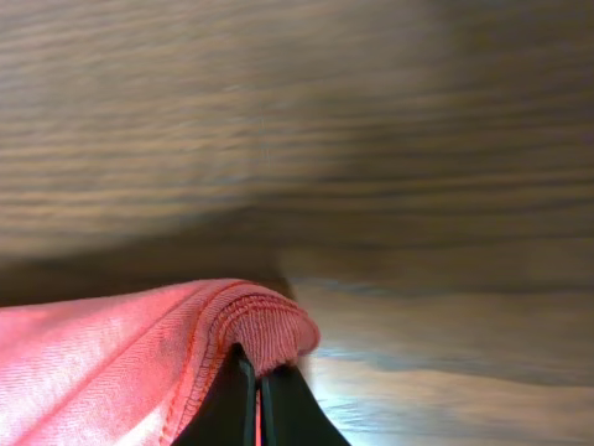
Determine the lateral and vertical displacement of the end effector required to align it with the red cloth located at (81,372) in the end effector's frame. -> It needs 66 millimeters left and 43 millimeters down.
what's the forward distance to the red cloth from the fingertips along the approach axis -> Roughly 41 millimeters ahead of the tips.
